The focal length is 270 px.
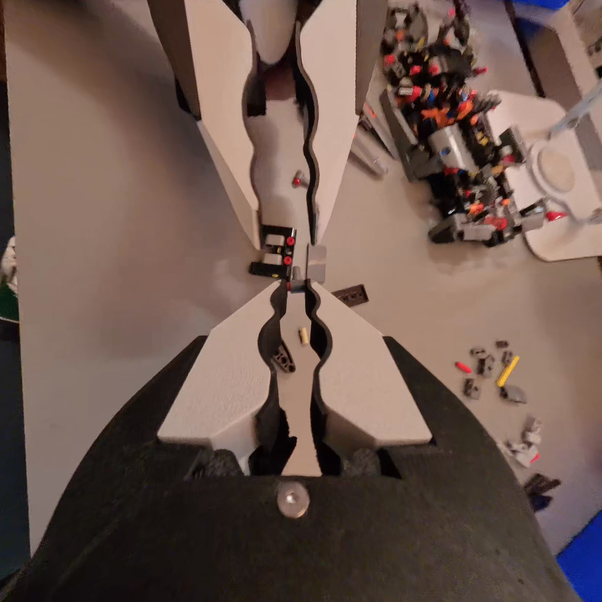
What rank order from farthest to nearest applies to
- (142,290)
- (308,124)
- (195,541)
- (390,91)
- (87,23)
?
(390,91), (87,23), (142,290), (308,124), (195,541)

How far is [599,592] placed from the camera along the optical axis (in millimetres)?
199

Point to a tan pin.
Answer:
(303, 336)

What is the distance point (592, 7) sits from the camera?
1810 mm

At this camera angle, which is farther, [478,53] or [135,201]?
[478,53]

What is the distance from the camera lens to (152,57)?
22.3 cm

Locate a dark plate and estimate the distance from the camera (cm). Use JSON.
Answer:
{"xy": [351, 295], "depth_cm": 23.2}

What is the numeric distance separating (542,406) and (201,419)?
342 mm

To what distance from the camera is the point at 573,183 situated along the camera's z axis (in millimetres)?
360

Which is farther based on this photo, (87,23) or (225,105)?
(87,23)

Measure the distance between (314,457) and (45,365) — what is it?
0.588 ft

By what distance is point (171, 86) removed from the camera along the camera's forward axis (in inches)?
8.78

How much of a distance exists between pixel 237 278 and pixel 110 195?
0.102m

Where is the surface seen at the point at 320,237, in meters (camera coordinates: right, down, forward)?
(0.011, -0.036, 0.160)

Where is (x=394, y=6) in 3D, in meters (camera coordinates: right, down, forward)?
(0.093, -0.293, 0.286)

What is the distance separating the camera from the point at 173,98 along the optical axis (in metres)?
0.221

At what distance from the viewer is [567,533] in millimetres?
247

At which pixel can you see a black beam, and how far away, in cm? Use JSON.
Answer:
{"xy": [284, 359], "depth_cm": 19.7}

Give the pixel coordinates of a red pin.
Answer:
[289,287]

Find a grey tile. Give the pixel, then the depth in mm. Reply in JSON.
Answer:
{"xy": [317, 261], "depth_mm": 226}

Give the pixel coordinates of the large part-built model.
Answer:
(464, 141)

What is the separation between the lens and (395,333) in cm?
23.9

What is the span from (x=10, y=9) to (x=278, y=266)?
0.259 meters
